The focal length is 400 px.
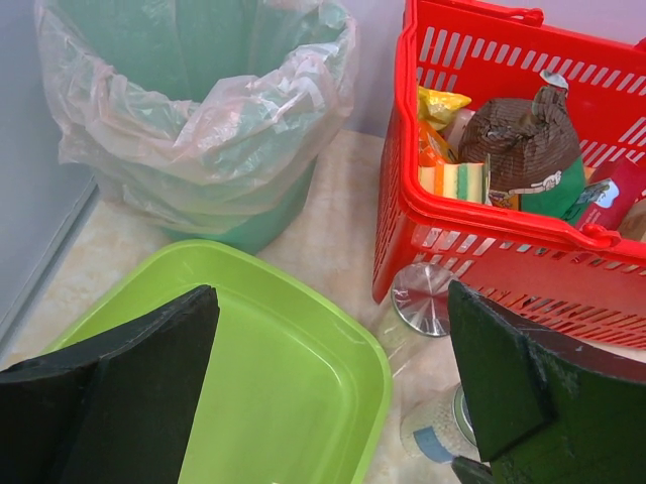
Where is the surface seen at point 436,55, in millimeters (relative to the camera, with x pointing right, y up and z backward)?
(135, 233, -489)

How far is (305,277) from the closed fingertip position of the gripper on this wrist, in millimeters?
350

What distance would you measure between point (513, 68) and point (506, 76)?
0.039ft

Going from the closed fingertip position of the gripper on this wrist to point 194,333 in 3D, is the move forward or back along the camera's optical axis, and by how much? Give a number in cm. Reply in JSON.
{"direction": "back", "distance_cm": 2.5}

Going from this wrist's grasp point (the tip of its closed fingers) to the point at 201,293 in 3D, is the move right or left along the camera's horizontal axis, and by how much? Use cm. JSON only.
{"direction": "left", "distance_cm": 4.3}

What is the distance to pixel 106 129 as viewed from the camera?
262mm

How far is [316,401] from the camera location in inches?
16.38

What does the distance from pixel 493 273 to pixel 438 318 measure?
85 mm

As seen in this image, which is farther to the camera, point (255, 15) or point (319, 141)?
point (255, 15)

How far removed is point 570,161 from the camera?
1.448ft

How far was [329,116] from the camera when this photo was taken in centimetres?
32.1

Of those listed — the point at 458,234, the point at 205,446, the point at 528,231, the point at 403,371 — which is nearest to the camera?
the point at 528,231

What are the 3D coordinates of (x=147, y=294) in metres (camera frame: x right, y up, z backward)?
(-0.187, -0.054, -0.407)

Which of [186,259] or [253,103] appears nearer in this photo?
[253,103]

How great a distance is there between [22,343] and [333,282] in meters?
0.344

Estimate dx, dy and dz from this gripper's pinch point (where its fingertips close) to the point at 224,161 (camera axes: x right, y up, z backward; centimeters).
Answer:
(-7.1, 7.4, -11.8)

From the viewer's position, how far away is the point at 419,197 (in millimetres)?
275

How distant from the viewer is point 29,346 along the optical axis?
40.8 cm

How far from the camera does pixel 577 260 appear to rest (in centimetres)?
32.7

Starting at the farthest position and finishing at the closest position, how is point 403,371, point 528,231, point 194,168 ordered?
point 403,371 → point 528,231 → point 194,168

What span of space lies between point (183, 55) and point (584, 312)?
510 millimetres

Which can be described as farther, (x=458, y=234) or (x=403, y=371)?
(x=403, y=371)

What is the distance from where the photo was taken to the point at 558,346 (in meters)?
0.085

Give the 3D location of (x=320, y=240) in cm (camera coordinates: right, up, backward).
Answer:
(-1.0, 0.3, -53.1)

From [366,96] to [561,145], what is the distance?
0.989ft

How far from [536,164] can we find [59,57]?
0.444 m

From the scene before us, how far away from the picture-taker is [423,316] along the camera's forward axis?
0.323 meters
